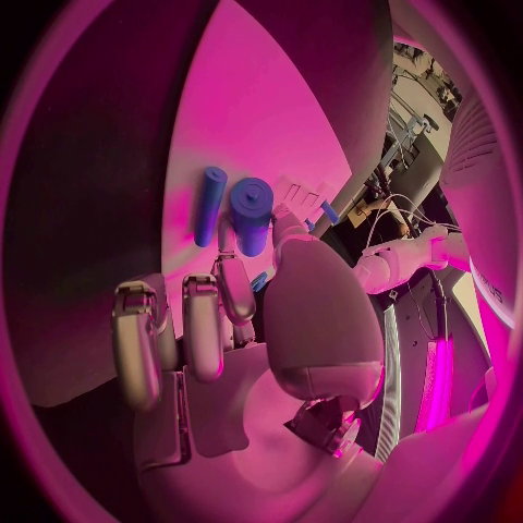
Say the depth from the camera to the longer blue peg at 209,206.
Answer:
8.8 centimetres.
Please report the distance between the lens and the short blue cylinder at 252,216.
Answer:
11.1 centimetres.
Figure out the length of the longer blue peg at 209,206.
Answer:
5.0 centimetres.
